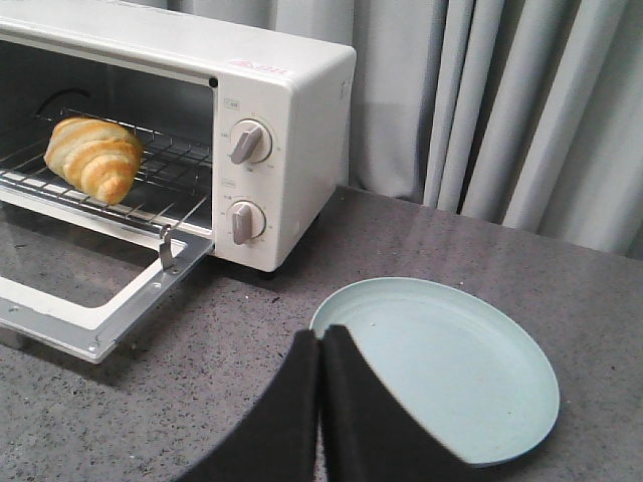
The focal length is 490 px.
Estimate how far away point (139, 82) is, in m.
0.632
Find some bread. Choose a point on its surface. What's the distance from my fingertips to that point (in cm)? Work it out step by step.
Where the fingertips would meet: at (328, 364), depth ≈ 11.7 cm
Bread: at (94, 155), depth ≈ 45.0 cm
Ahead = object depth - fingertip depth = 45.0 - 11.7 = 33.3 cm
Right of the fingertips ≈ -21.0 cm
Down from the fingertips ≈ -10.0 cm
Straight-line distance = √(ahead² + right² + down²) = √(33.3² + (-21.0)² + (-10.0)²) = 40.6 cm
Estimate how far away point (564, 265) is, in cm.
61.3
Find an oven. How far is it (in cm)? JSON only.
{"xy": [235, 109], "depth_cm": 41.0}
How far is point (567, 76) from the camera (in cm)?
58.6
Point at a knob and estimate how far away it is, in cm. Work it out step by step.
Location: (251, 138)
Opposite edges: (251, 119), (251, 163)
Apparent size = 163 - 119 = 44 px
Physical size ≈ 3.6 cm
Depth = focal length × physical size / apparent size = 490 × 3.6 / 44 = 40.1 cm
